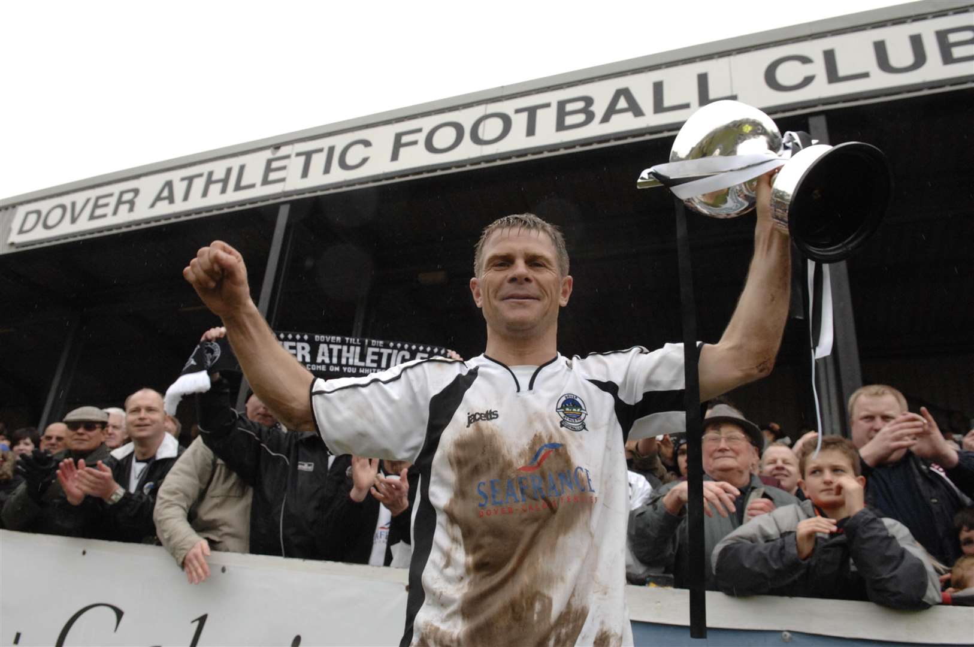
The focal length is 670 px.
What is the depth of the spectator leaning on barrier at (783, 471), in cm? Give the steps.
Opposite edges: (770, 444), (802, 499)
Actual size ≈ 36.7 cm
Size in the image = √((802 - 770)² + (499 - 444)²) = 64 px
Distance from the camera = focal length × actual size / size in the image = 670 × 36.7 / 64 = 384.2 cm
